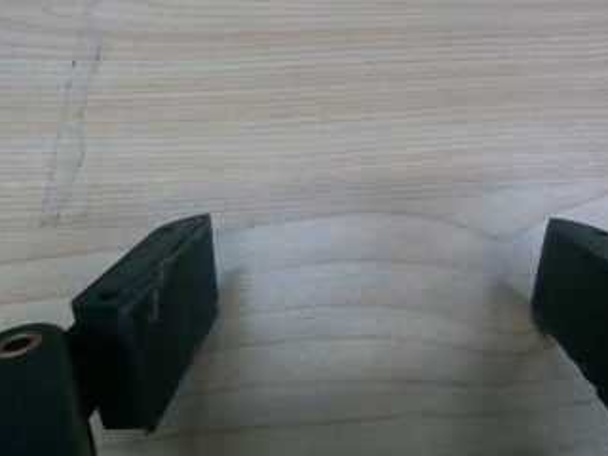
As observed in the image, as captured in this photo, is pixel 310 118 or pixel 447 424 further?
pixel 310 118

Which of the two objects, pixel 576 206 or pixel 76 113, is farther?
pixel 76 113

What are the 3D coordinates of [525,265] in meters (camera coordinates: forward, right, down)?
(0.102, 0.057, 0.010)

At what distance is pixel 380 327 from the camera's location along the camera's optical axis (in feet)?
0.32

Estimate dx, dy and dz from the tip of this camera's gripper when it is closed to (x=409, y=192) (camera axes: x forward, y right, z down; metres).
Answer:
(0.002, 0.011, -0.018)

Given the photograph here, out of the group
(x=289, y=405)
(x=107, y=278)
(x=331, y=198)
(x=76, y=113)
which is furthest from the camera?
(x=76, y=113)

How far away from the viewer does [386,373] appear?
0.09 metres

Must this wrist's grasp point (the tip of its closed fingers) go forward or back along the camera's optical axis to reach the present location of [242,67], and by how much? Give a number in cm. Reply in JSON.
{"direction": "forward", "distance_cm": 2.9}

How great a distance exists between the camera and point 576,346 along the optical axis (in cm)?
7.4

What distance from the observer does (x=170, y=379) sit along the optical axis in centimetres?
7.4

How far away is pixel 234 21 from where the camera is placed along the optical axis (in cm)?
15.3

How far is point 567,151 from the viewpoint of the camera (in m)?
0.12

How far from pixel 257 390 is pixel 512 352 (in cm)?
6.0

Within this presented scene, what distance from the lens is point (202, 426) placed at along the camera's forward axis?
9.2 cm

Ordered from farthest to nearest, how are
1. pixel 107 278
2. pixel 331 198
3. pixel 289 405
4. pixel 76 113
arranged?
pixel 76 113
pixel 331 198
pixel 289 405
pixel 107 278

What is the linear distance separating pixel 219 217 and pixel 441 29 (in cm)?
10.3

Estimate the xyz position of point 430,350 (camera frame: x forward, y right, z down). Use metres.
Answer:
(0.095, 0.030, 0.029)

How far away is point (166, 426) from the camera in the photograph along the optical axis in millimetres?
93

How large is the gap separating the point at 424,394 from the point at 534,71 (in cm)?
11.1

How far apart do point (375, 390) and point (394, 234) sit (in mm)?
40

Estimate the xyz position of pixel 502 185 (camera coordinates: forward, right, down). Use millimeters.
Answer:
(113, 57, -12)

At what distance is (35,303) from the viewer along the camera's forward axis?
4.27 inches

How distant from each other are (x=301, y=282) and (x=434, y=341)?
0.04 metres

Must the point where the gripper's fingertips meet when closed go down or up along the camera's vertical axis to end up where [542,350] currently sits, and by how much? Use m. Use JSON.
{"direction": "down", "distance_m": 0.021}

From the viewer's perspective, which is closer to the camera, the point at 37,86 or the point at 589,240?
the point at 589,240

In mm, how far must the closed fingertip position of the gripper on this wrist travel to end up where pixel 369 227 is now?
8

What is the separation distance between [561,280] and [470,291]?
1.00 inches
